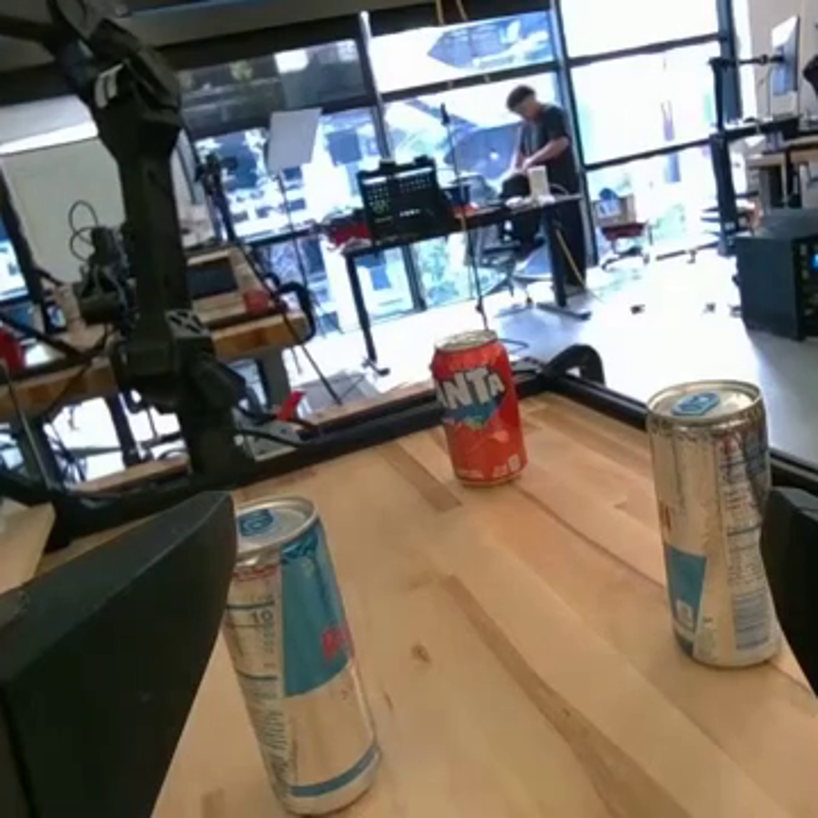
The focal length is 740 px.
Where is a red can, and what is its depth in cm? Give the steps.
Location: (473, 378)
Edges: (464, 335), (495, 482)
Apparent span = √((495 − 464)² + (482 − 335)²) = 150 px
Real span ≈ 12.6 cm
Distance from the camera = focal length × real span ÷ apparent span = 740 × 12.6 ÷ 150 = 62.2 cm
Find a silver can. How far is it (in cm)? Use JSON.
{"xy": [705, 416], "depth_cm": 32.5}
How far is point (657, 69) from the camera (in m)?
4.398
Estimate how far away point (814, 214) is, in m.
3.293
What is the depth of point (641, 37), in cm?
434.7
